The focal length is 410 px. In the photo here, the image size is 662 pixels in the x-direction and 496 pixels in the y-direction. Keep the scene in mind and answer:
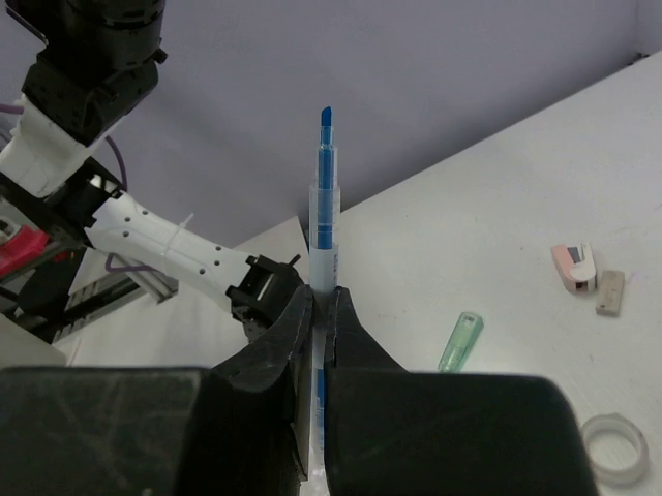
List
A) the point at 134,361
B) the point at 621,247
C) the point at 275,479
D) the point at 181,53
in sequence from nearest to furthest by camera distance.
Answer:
the point at 275,479, the point at 621,247, the point at 181,53, the point at 134,361

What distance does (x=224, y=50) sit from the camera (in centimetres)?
60.0

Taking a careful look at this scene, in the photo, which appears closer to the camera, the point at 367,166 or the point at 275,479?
the point at 275,479

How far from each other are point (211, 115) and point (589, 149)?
58.9cm

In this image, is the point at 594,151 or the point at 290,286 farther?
the point at 594,151

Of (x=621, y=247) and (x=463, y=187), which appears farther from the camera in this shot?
(x=463, y=187)

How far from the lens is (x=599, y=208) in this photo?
1.731 feet

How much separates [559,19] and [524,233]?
42.2 cm

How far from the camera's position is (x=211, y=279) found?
465 millimetres

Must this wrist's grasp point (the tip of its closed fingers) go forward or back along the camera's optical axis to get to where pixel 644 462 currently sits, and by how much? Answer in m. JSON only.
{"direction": "forward", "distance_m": 0.184}

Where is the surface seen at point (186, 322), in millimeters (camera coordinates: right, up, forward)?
(-270, -138, 713)

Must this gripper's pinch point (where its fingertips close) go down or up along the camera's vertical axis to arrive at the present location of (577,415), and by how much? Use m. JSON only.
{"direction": "down", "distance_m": 0.141}

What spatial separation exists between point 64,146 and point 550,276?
0.527 meters

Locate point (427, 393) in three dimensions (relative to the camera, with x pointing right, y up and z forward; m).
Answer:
(0.007, -0.012, 0.033)

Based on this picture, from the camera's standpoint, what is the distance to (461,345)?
462mm

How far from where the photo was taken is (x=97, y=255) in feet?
3.486

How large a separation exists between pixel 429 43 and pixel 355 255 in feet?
1.220

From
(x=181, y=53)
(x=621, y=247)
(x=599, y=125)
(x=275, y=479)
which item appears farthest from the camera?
(x=599, y=125)

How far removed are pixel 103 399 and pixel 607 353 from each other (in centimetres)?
47.9

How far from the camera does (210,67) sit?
609 mm

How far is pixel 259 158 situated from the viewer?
71.4cm

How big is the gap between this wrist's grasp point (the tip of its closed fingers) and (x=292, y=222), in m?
0.646

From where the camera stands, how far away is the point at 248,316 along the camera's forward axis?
0.464 metres

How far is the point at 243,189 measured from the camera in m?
0.740

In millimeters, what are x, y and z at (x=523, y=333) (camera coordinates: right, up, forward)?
(206, -99, 453)

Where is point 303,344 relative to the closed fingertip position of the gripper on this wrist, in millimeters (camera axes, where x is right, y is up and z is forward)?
(-2, -4, -56)

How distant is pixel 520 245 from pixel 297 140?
40.4cm
